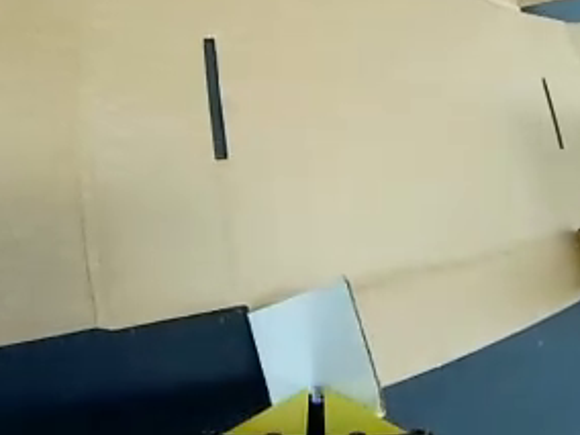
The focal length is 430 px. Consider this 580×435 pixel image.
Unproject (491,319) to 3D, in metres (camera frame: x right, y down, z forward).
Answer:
(0.085, 0.043, 0.165)

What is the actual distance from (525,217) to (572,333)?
0.078 m

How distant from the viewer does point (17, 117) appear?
102mm

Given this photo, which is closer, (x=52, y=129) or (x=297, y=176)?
(x=52, y=129)

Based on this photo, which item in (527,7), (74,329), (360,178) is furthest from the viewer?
(527,7)

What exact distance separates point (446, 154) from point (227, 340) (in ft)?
0.371

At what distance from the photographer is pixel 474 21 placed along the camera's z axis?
0.631ft

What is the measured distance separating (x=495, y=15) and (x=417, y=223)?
139 millimetres

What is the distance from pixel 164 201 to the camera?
0.125 m

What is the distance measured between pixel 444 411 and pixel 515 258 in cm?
7.6

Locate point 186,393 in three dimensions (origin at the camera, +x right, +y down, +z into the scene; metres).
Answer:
(-0.032, 0.053, 0.120)

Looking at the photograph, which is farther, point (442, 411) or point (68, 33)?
point (442, 411)

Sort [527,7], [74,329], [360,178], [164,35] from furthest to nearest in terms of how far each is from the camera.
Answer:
[527,7], [360,178], [164,35], [74,329]

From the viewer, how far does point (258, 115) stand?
0.140 metres

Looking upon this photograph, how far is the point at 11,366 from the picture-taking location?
101mm

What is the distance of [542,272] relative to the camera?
183mm

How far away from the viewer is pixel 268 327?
0.412 ft

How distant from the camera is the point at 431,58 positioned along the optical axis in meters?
0.175

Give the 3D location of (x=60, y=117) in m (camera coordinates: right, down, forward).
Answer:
(-0.069, -0.030, 0.114)

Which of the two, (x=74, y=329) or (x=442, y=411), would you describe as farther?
(x=442, y=411)

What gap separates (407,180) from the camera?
159mm

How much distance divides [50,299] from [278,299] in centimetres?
7.0

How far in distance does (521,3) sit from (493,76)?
0.256 feet
